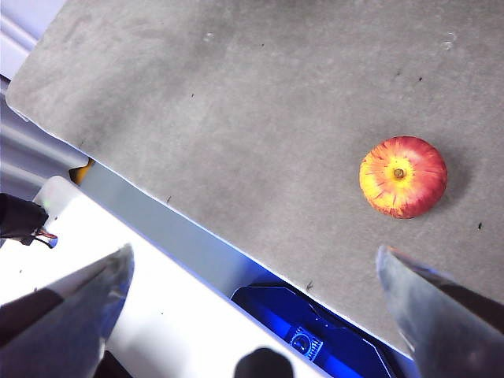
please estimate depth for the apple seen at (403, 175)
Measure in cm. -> ~29.5 centimeters.
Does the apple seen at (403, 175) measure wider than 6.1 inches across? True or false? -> False.
